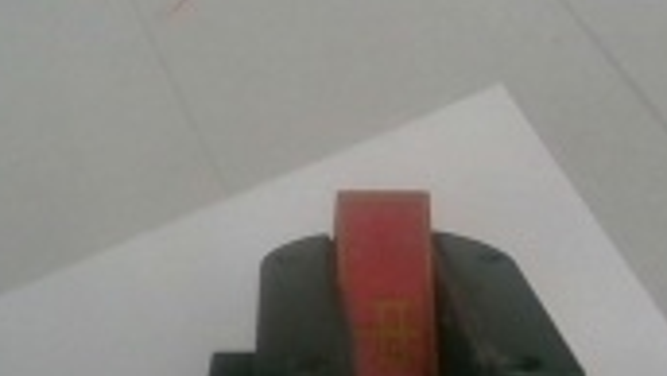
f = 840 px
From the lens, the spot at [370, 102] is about 7.6 in away.
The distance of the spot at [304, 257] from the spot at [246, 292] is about 2.5 in.
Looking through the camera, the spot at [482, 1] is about 8.1 in away.
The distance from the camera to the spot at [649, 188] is 6.9 in.
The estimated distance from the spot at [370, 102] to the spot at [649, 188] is 2.4 in.
